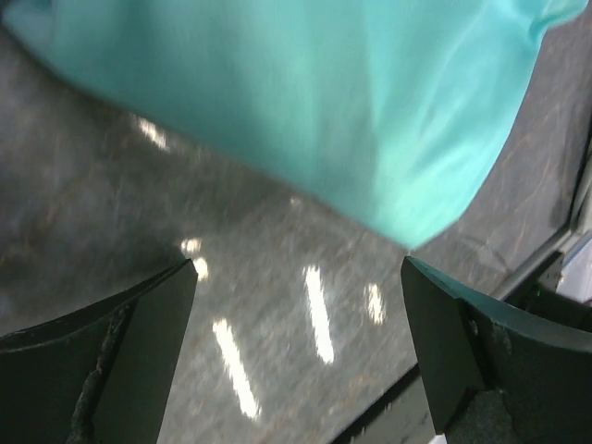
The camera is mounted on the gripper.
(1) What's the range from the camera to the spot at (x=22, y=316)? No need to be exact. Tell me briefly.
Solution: Approximately 0.12 m.
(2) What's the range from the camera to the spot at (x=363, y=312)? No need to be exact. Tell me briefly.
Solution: Approximately 0.24 m.
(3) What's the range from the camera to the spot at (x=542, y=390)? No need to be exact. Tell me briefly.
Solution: Approximately 0.06 m.
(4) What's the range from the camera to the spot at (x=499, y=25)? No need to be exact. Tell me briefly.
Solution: Approximately 0.18 m.
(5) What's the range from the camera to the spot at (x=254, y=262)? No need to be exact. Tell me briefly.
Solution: Approximately 0.18 m.
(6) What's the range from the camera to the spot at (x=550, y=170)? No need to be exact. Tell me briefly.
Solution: Approximately 0.39 m.
